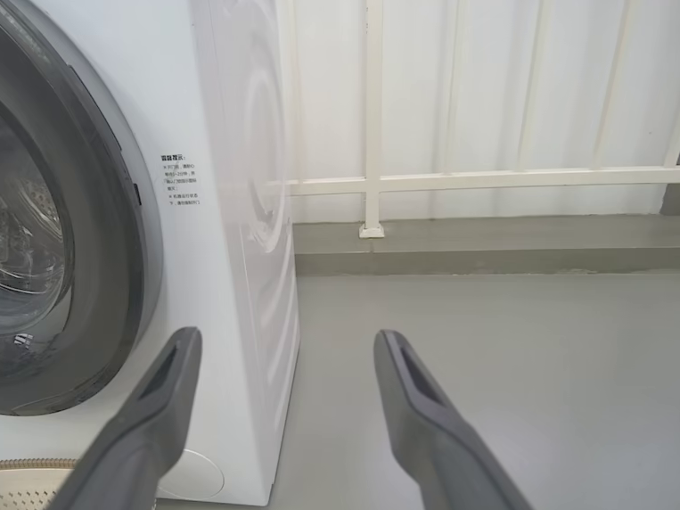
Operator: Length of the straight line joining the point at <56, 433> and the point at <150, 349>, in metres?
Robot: 0.216 m.
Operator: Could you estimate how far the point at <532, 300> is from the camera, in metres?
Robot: 1.080 m.
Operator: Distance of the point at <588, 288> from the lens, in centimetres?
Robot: 112.0 cm.
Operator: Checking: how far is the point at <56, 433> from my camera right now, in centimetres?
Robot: 51.2 cm.
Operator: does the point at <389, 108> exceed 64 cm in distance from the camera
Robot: Yes.
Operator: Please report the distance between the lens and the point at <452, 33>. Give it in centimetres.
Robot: 105.6 cm.
